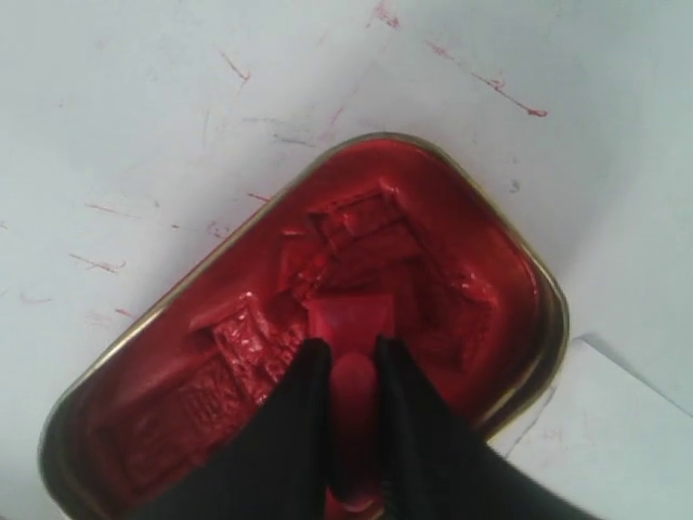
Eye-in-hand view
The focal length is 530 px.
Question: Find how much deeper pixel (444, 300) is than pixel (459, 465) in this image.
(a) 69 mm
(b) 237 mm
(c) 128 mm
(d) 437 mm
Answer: a

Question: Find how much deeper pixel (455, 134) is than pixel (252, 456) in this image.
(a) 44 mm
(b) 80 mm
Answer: b

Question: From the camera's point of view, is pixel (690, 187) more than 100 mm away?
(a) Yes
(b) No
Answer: a

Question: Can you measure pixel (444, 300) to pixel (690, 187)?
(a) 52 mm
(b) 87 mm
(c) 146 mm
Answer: b

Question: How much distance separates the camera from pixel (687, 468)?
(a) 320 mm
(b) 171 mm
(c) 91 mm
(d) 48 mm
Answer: b

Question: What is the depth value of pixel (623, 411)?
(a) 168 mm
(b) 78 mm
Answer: a

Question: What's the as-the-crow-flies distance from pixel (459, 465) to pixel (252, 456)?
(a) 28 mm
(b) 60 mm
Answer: a

